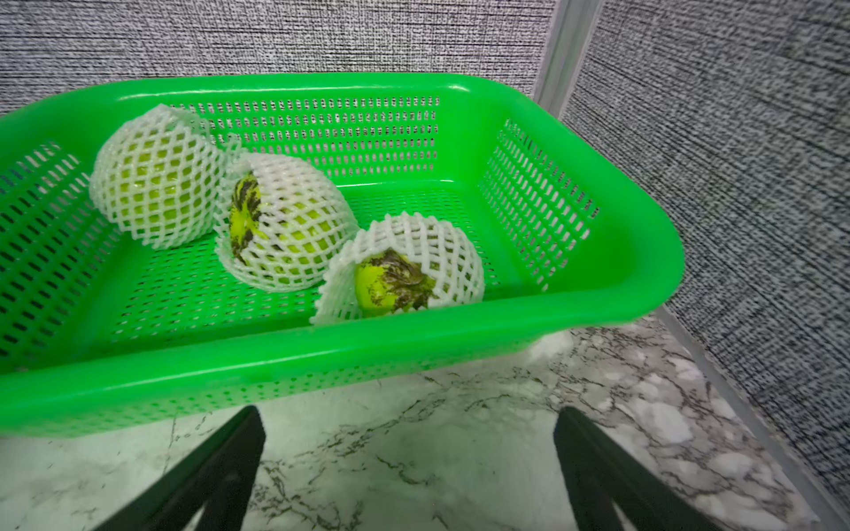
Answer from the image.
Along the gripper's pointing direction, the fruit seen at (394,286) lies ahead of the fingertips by 0.074 m.
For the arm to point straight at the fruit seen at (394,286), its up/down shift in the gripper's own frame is 0.004 m up.
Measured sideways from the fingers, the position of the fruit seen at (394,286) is 0.012 m left.
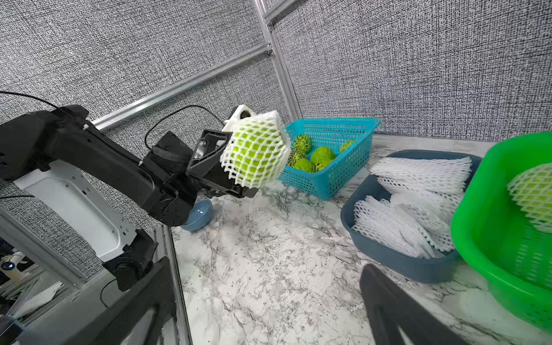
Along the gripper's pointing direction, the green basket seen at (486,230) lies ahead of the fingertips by 0.127 m.
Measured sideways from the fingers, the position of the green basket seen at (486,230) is 0.276 m right.
